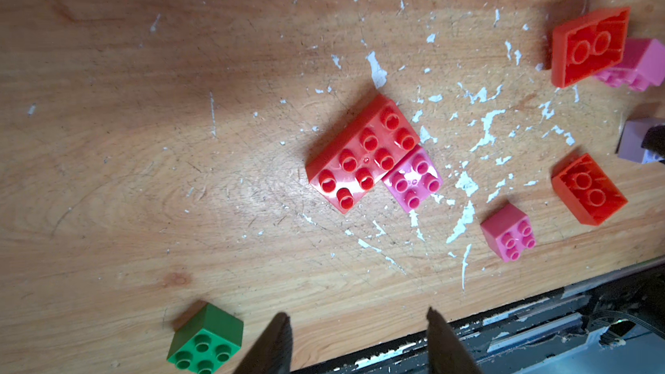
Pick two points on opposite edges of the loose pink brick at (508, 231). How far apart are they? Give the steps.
Actual size ≈ 3.6 cm
Endpoints: (495, 212), (522, 250)
Apparent size = sqrt((522 - 495)^2 + (250 - 212)^2) = 47 px
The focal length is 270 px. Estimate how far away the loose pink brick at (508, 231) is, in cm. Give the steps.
Distance = focal length * actual size / apparent size = 270 * 3.6 / 47 = 20.7 cm
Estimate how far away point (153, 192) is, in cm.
15.0
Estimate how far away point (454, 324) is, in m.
0.282
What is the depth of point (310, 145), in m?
0.164
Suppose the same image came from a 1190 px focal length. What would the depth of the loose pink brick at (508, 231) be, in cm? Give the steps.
Distance = focal length * actual size / apparent size = 1190 * 3.6 / 47 = 91.1 cm
